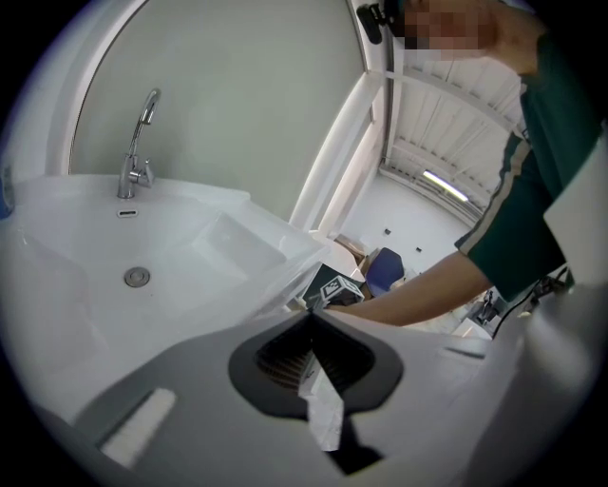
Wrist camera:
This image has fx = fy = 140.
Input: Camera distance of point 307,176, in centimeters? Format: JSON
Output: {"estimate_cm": 133.5}
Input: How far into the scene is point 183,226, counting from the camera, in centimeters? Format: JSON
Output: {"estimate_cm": 36.1}
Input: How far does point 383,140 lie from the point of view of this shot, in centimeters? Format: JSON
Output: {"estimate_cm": 228.0}
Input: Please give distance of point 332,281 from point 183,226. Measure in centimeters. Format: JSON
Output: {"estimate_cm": 47.4}
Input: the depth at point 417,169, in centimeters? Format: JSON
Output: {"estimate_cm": 284.3}
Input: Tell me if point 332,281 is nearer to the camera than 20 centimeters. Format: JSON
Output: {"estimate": false}
